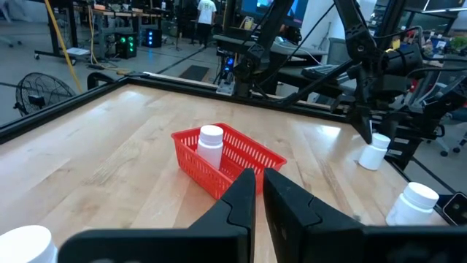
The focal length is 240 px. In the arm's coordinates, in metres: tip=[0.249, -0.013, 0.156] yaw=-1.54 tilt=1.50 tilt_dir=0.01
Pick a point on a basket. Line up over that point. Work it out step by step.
Basket: pixel (227, 164)
Going straight down, the gripper lands: below the image
Gap right in the image ≈ 0.004 m
Gap up in the image ≈ 0.272 m
Image right, in the arm's axes = (cos(yaw), sin(yaw)) = (cos(-1.54), sin(-1.54)) = (0.031, -1.000)
Image up, in the arm's axes = (-sin(yaw), cos(yaw)) = (1.000, 0.031)
Move = gap right × image right + gap up × image up = 0.004 × (0.031, -1.000) + 0.272 × (1.000, 0.031) = (0.272, 0.004) m
Target = tip + move = (0.249, -0.013) + (0.272, 0.004) = (0.521, -0.009) m
Distance to move = √(0.272² + 0.004²) = 0.272 m
Lined up already (within 0.02 m)? 0.272 ≥ 0.02, so no
